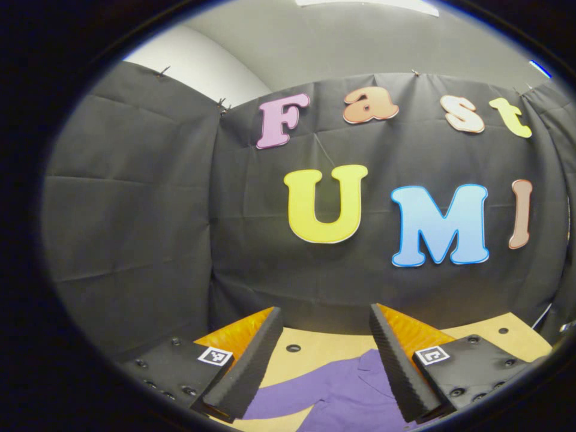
<question>I wonder if the spot at pixel (452,113) is further away from the camera than the spot at pixel (486,194).</question>
<answer>yes</answer>
<question>Can you tell how far the spot at pixel (322,324) is from the camera?</question>
<answer>~71.1 centimeters</answer>
<question>Which one is more distant from the lens: the spot at pixel (271,98) or the spot at pixel (305,210)?</question>
<answer>the spot at pixel (271,98)</answer>
<question>What depth would a depth sensor at the camera report for the spot at pixel (401,210)?</question>
<answer>~59.1 centimeters</answer>
<question>Need depth of the spot at pixel (185,316) from the camera.</question>
<answer>~80.8 centimeters</answer>
